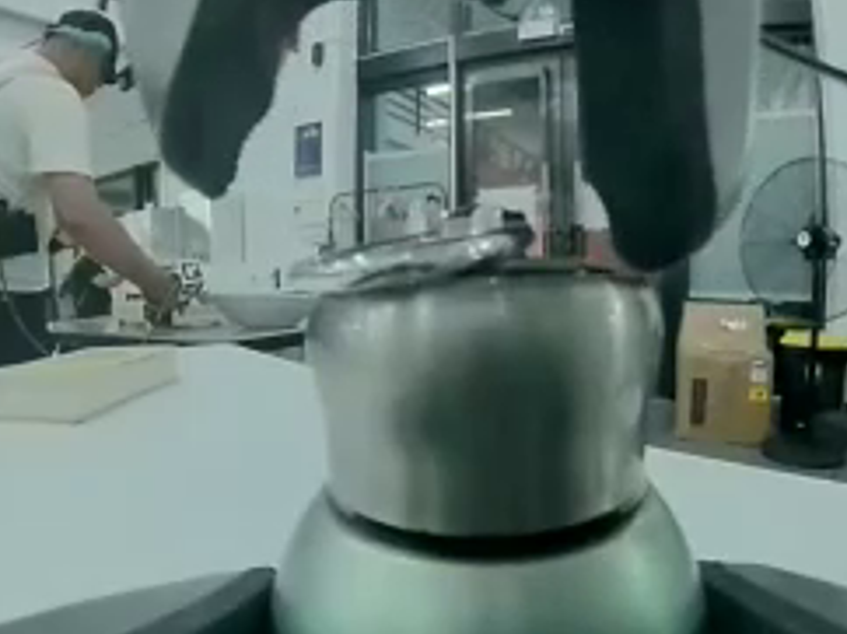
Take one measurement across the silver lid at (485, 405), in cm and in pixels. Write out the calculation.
True size ≈ 3.4 cm
Edges: (477, 272), (493, 538)
Apparent size = √((493 - 477)² + (538 - 272)²) = 266 px
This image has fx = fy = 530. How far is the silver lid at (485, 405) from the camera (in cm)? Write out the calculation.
Depth = focal length · true size / apparent size = 530 · 3.4 / 266 = 6.8 cm
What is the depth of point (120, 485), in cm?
31.6
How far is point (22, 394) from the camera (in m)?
0.47
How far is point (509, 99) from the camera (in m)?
3.62
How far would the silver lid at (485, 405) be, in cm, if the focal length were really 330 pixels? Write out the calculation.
Depth = focal length · true size / apparent size = 330 · 3.4 / 266 = 4.2 cm
